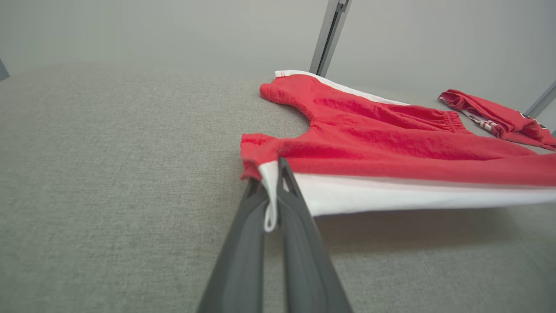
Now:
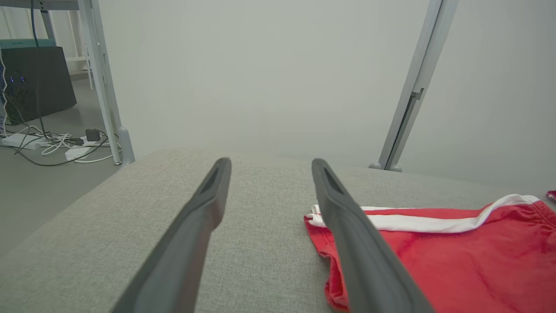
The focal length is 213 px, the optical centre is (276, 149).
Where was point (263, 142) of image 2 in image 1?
[182, 62]
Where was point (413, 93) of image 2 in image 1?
[339, 4]
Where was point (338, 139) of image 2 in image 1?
[267, 56]
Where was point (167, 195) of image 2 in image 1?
[41, 106]
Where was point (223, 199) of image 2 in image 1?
moved
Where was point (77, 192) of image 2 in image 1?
out of view
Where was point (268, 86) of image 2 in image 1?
out of view
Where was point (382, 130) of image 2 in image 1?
[309, 46]
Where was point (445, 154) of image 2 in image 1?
[365, 71]
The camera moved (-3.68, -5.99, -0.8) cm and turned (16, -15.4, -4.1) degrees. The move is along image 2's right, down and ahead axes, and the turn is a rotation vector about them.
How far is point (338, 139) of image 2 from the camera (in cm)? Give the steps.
Same point in image 1: (267, 56)
Lens distortion: small
Without the rotation = (267, 56) rotated by (-16, 15.4, 4.1) degrees = (328, 121)
Parallax in y = 121 - 139 = -18 px
Pixels from centre = 121 - 149 = -28 px
Depth = (focal length · move down - pixels from centre · move ahead) / parallax = (213 · (-5.99) - (-28) · (-0.8)) / (-18) = (-1275.87 - 22.4) / (-18) = -1298.27 / (-18) = 72.1 cm
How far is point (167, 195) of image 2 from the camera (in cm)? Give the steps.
Same point in image 1: (41, 106)
Lens distortion: too large to triangulate
Depth by eye ≈ 31.7 cm
